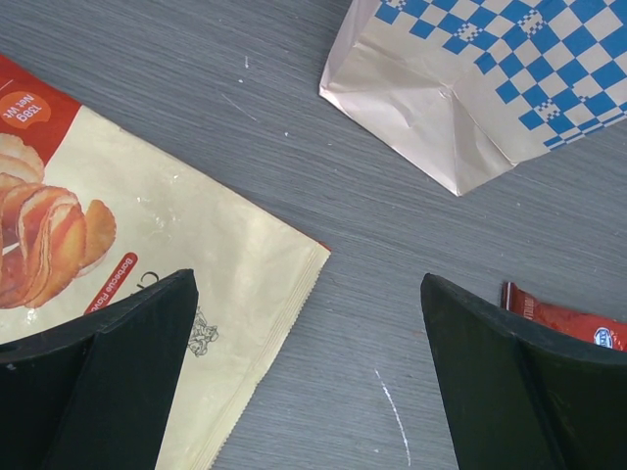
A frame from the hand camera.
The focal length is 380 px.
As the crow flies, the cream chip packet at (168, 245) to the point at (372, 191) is 16.5cm.
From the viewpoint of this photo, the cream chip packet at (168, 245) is 25.9cm away.
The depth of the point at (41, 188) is 23.4cm.
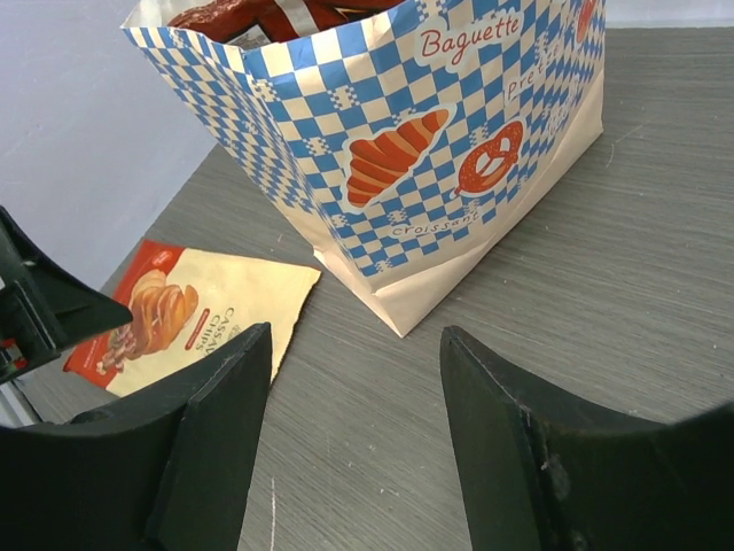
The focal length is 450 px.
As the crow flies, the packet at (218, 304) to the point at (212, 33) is 29.4cm.
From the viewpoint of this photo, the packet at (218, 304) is 50.3cm away.
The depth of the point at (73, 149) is 60.6cm.
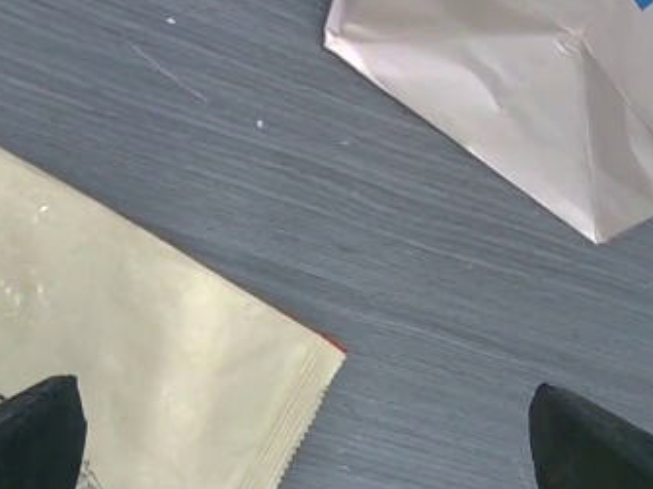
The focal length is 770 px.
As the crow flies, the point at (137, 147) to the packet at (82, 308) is 7.0cm.
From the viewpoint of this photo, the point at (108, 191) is 29.5cm away.
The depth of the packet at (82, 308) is 27.0cm.
